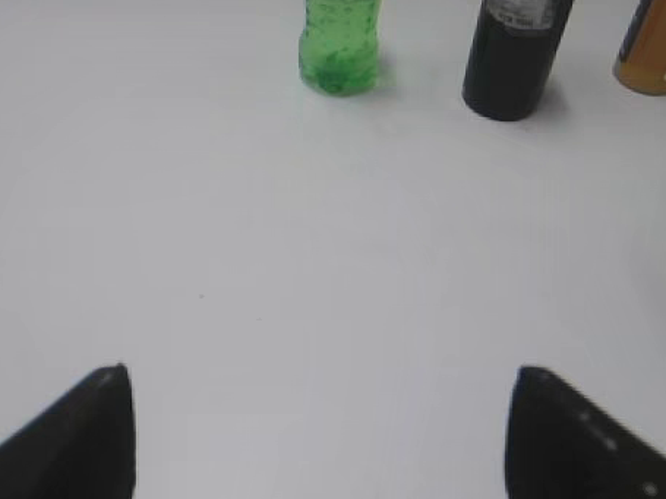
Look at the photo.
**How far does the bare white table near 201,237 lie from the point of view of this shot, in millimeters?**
approx. 418 millimetres

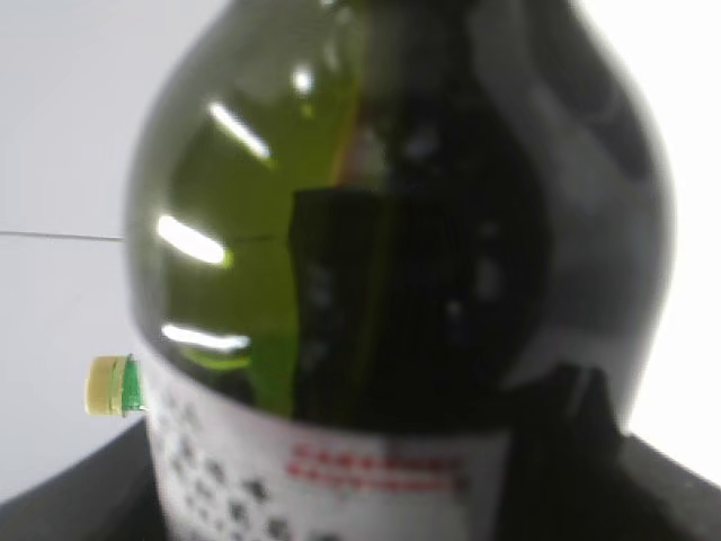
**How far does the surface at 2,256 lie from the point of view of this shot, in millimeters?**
approx. 421 millimetres

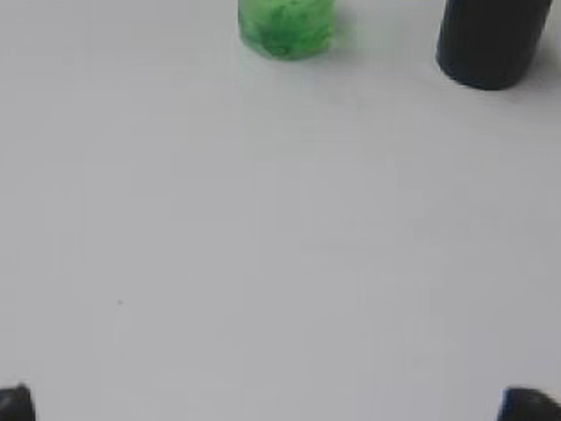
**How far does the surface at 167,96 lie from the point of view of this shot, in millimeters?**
approx. 493 millimetres

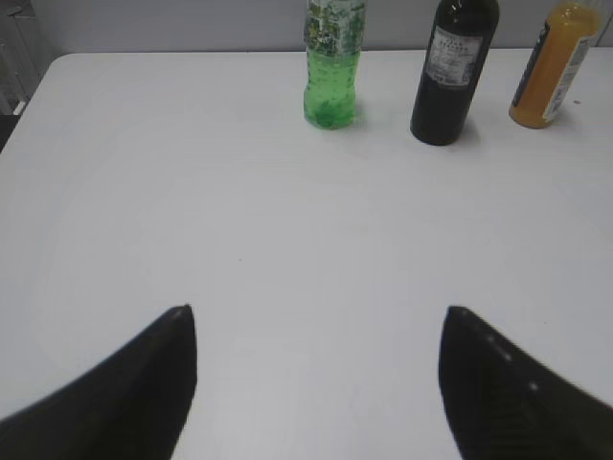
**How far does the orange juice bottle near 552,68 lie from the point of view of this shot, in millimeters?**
approx. 492 millimetres

